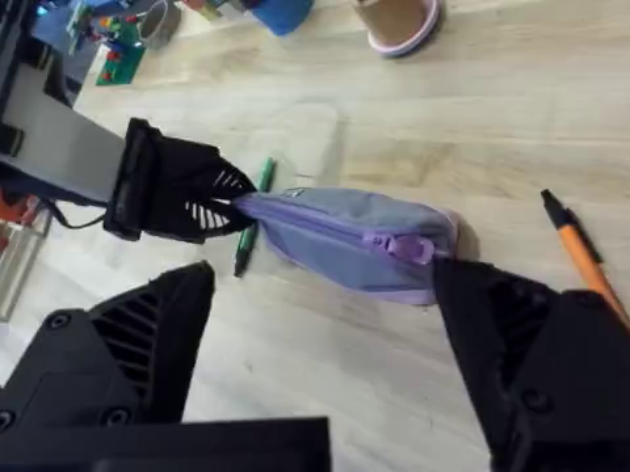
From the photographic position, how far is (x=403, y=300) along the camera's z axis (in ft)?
1.299

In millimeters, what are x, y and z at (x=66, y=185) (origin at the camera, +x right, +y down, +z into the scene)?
(-189, -38, 366)

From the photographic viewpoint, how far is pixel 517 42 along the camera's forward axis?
1.358ft

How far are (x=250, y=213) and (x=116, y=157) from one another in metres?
0.120

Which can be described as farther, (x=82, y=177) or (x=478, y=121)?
(x=478, y=121)

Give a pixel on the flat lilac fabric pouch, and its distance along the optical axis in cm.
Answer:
[348,236], 34.3 cm

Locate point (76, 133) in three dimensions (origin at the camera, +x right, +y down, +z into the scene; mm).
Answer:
(-180, -78, 364)

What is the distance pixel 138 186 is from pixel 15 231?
0.714m

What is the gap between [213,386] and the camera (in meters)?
0.520

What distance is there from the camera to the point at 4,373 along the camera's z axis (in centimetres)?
87.1

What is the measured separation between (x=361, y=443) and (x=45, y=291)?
0.712 metres

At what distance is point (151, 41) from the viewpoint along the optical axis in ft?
2.868

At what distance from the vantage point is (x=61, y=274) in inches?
33.45

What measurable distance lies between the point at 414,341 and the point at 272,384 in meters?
0.157

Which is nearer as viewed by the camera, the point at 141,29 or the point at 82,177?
the point at 82,177

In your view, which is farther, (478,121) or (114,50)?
(114,50)

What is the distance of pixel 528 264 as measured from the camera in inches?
13.81

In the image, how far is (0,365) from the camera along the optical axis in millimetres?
890
